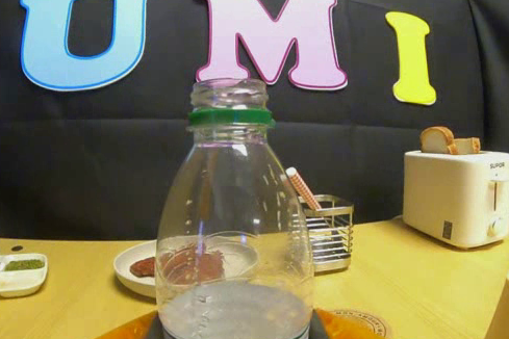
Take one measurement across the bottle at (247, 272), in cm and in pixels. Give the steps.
True size ≈ 5.5 cm
Edges: (155, 272), (312, 272)
Size in the image = 312 - 155 = 157 px
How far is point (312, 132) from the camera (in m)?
0.704
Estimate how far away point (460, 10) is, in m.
0.846
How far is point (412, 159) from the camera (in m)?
0.560
